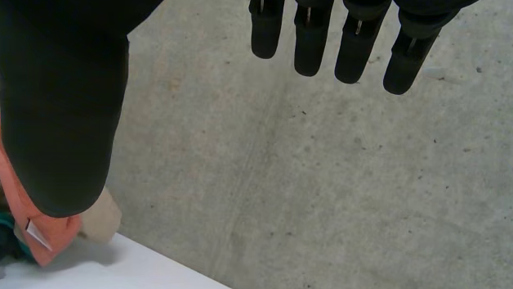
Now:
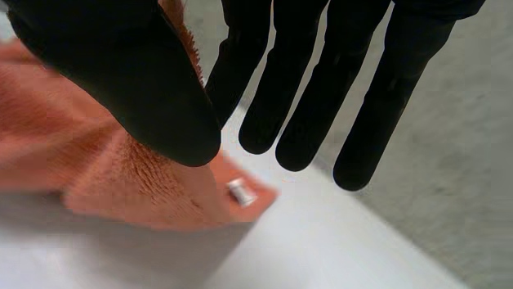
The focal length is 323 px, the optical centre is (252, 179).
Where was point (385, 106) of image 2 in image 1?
moved
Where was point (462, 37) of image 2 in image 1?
[379, 188]
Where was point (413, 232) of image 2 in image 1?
out of view
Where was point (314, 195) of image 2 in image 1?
out of view
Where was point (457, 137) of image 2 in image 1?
[406, 266]
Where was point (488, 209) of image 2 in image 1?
out of view
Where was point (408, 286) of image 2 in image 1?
out of view
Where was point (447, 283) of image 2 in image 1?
out of view
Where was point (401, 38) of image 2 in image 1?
on the gripper
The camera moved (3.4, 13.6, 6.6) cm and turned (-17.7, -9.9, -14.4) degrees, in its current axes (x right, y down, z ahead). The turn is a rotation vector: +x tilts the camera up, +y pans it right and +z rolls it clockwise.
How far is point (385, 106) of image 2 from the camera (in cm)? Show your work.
In image 1: it moved, so can't triangulate
Depth by eye ≈ 12.5 cm
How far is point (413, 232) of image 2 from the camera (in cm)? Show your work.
In image 1: out of view, so can't triangulate
Depth by eye ≈ 60.5 cm
